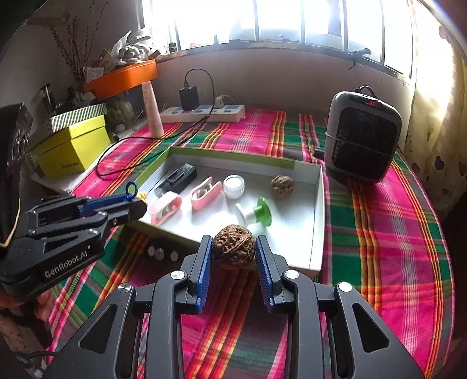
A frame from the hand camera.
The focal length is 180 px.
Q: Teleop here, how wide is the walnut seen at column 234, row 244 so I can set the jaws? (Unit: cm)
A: around 2.8 centimeters
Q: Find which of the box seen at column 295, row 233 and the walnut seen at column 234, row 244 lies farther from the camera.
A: the box
